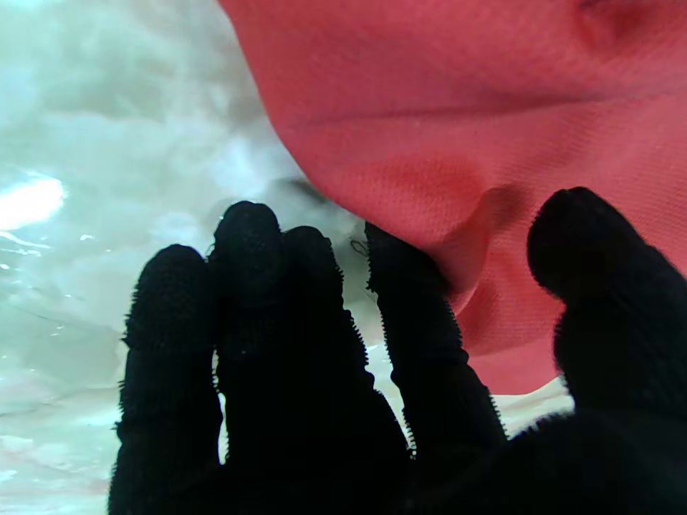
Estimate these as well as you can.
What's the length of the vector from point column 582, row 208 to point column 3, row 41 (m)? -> approx. 0.11 metres
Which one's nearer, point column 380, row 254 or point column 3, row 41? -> point column 3, row 41
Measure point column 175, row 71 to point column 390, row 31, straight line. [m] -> approx. 0.04 metres
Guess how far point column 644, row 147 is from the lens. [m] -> approx. 0.11 metres
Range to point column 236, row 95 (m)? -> approx. 0.09 metres
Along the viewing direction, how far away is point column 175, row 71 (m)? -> approx. 0.08 metres
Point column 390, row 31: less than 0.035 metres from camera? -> no
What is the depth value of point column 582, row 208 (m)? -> approx. 0.08 metres
